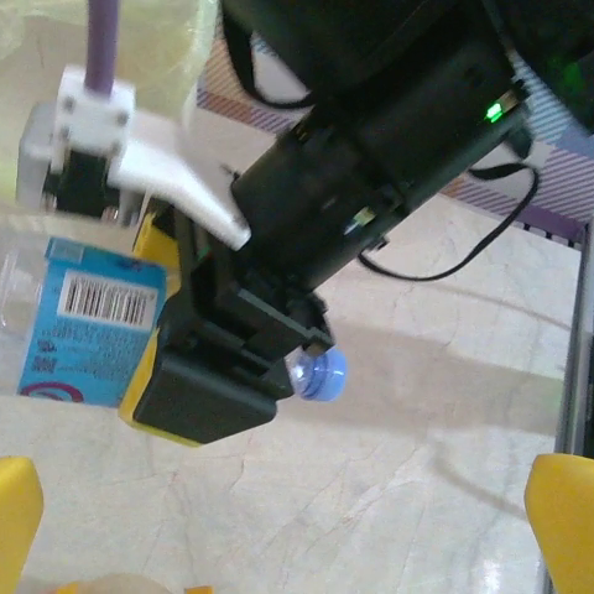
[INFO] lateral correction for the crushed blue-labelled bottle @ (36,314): Left by 3.7 inches
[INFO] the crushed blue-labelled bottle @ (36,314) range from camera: 7.4 inches
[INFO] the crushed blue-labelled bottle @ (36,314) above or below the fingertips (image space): Above
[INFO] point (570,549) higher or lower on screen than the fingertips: Lower
